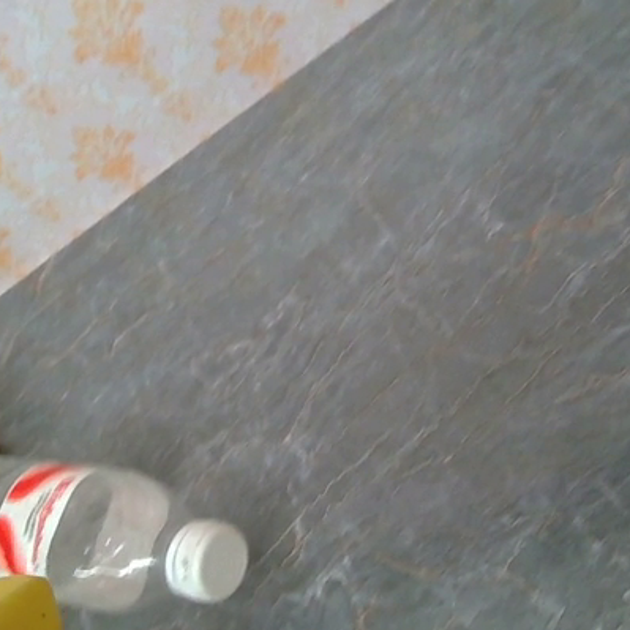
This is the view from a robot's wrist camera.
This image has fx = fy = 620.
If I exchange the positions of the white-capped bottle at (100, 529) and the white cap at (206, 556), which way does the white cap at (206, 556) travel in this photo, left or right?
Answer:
Left
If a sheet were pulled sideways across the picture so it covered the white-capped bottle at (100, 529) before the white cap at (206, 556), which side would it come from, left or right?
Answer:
Left
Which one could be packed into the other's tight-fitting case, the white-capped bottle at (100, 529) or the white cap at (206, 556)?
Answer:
The white cap
